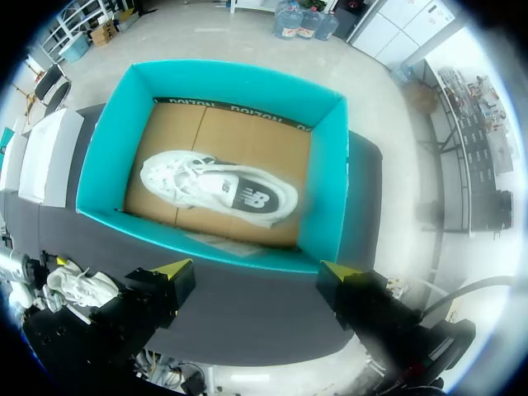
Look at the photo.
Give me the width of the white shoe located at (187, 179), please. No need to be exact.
around 7 centimeters
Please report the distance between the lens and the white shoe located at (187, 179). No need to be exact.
around 26 centimeters
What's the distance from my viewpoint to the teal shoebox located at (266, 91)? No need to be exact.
around 27 centimeters
